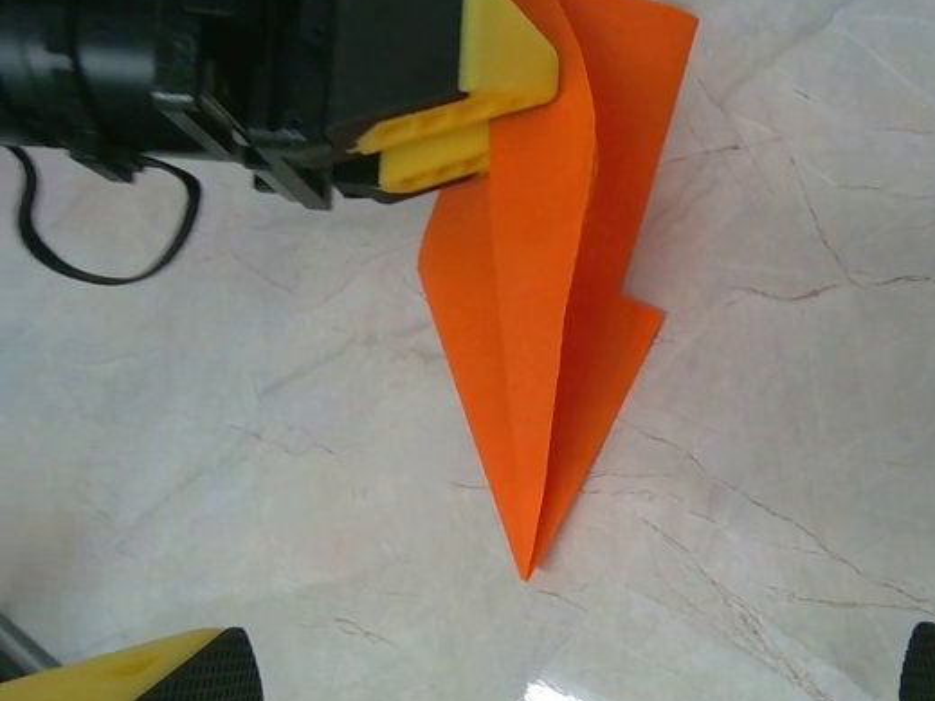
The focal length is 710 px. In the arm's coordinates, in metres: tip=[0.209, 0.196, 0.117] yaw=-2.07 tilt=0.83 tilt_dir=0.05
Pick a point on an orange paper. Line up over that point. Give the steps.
Orange paper: pixel (526, 253)
Going straight down, the gripper lands at: (786, 606)
Error right in the image ≈ -0.065 m
Error up in the image ≈ 0.104 m
Image right, in the arm's axes = (cos(yaw), sin(yaw)) = (cos(-2.07), sin(-2.07)) = (-0.479, -0.878)
Image up, in the arm's axes = (-sin(yaw), cos(yaw)) = (0.878, -0.479)
Move = error right * image right + error up * image up = -0.065 * (-0.479, -0.878) + 0.104 * (0.878, -0.479) = (0.122, 0.007) m
Target = tip + move = (0.209, 0.196) + (0.122, 0.007) = (0.331, 0.203) m
Length of the move = sqrt(0.122^2 + 0.007^2) = 0.122 m
Lined up to begin with (within 0.02 m)? 0.122 >= 0.02, so no
